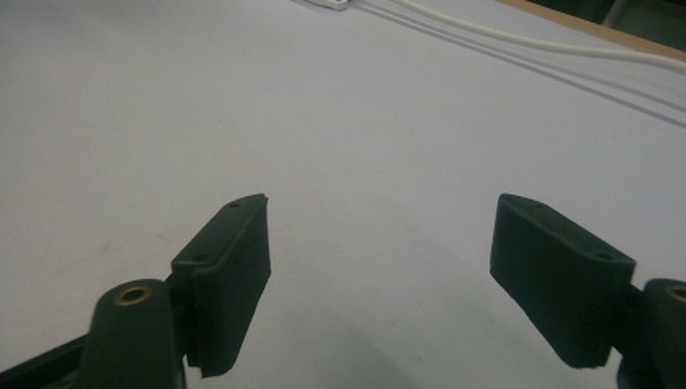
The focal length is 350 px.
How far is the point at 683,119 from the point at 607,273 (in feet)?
0.940

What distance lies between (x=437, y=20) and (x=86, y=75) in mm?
307

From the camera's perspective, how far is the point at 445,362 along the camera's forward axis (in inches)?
5.28

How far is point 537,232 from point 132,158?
20.1 cm

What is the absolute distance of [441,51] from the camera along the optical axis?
12.08 inches

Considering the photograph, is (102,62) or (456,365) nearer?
(456,365)

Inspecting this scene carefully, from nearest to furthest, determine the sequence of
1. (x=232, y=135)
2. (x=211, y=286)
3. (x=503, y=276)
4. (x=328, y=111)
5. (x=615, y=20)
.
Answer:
1. (x=211, y=286)
2. (x=503, y=276)
3. (x=232, y=135)
4. (x=328, y=111)
5. (x=615, y=20)

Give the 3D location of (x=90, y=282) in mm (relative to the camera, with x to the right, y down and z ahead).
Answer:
(-105, 37, 146)

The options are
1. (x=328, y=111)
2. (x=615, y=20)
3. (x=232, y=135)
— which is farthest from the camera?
(x=615, y=20)

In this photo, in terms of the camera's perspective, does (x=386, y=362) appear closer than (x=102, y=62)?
Yes

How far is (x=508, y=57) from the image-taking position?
30.6 centimetres

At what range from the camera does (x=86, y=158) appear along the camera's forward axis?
0.633 ft

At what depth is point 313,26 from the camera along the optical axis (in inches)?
12.76

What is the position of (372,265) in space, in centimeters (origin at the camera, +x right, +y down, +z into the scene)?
(1.3, 3.2, 16.1)

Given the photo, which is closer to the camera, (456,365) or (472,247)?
(456,365)

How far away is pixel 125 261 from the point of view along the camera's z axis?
153 millimetres

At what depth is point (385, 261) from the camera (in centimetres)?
16.3

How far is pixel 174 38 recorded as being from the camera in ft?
0.961

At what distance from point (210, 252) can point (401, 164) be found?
0.154 metres

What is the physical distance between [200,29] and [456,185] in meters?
0.257

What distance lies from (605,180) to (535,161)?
0.132 feet

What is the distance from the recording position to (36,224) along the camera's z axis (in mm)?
163

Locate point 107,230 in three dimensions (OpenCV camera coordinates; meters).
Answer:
(-0.110, 0.017, 0.163)
